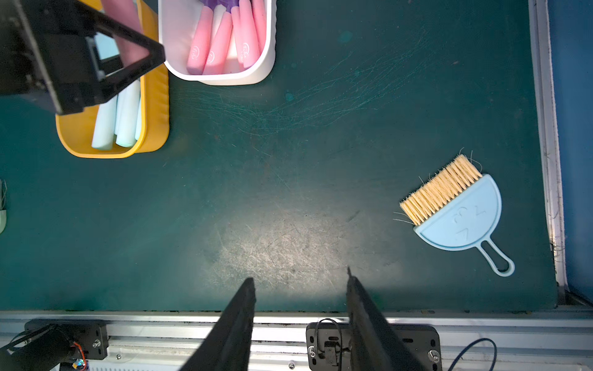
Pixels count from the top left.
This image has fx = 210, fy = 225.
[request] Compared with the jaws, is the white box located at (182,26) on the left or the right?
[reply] left
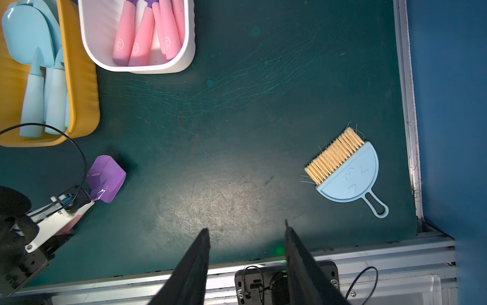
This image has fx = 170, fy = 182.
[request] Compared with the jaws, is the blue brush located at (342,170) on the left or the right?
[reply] right
